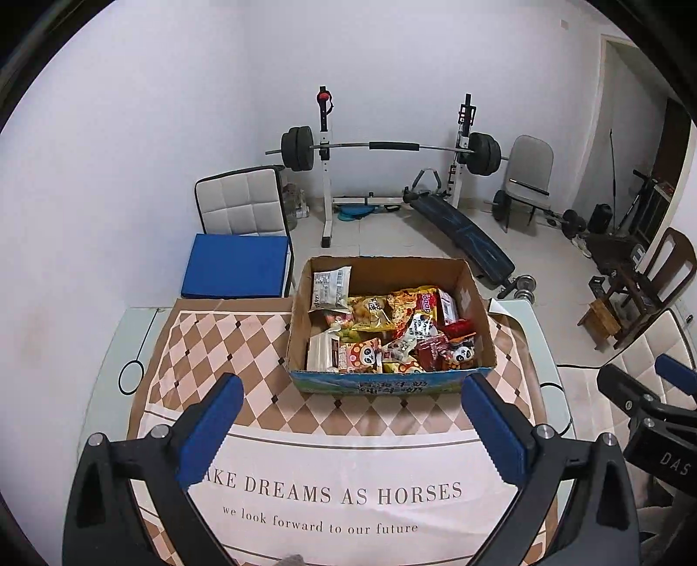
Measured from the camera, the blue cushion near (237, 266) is 0.985 m away.
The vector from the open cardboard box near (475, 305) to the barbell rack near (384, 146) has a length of 1.475 m.
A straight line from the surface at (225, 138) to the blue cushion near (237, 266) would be 0.780 m long.
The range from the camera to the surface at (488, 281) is 1.605 m.
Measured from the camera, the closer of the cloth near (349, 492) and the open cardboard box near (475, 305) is the cloth.
